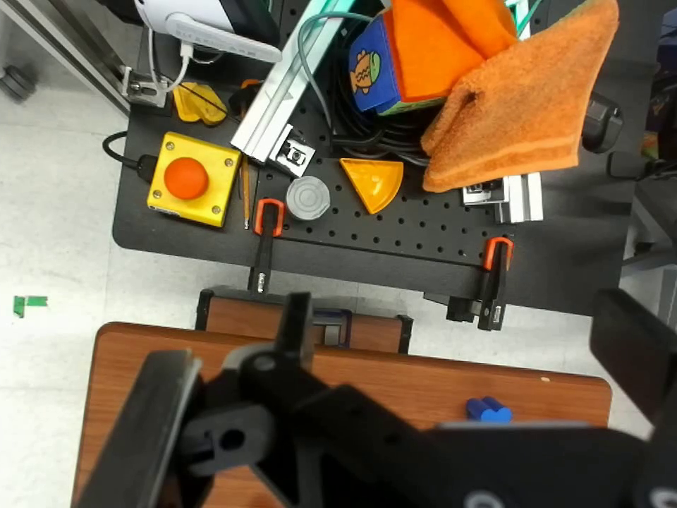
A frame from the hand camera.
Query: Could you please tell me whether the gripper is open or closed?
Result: It appears to be open.
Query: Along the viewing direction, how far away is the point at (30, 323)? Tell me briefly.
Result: About 1268 mm.
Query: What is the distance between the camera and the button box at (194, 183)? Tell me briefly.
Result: It's roughly 557 mm from the lens.
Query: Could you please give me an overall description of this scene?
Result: The view looks down on a cluttered black work surface holding an orange cloth, metal rails, cables, clamps and a yellow box with a round orange-red button. Below it is a wooden surface with a small blue object on it, partly hidden by the dark gripper. A pale tiled floor is visible around them.
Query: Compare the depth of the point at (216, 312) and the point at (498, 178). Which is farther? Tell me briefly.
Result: The farther one is the point at (216, 312).
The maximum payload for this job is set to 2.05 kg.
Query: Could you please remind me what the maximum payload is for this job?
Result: 2.05 kg
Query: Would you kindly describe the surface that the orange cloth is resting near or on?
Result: The orange cloth is on a cluttered black work surface that has a panel with rows of holes.
